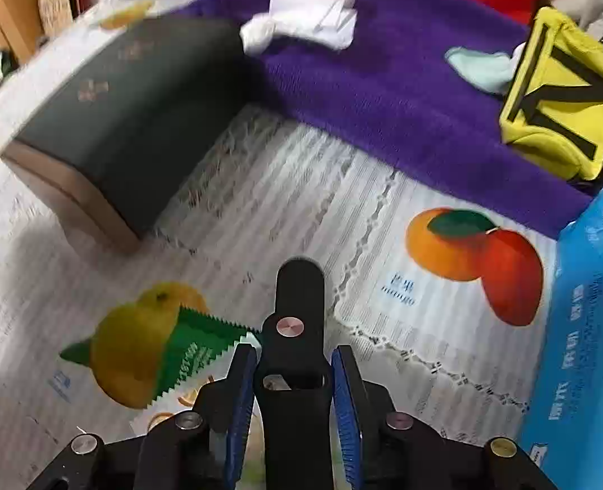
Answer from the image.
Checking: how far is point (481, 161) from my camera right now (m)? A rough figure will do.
Around 0.15 metres.
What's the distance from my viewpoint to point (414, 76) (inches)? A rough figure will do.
The camera is 8 inches from point (414, 76).
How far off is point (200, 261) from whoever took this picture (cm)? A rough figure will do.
Somewhere near 16 centimetres.
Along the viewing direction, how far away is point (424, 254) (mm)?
It's 160 millimetres away.
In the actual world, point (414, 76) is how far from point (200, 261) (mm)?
Close to 188 millimetres.
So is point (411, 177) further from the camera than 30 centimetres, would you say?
No
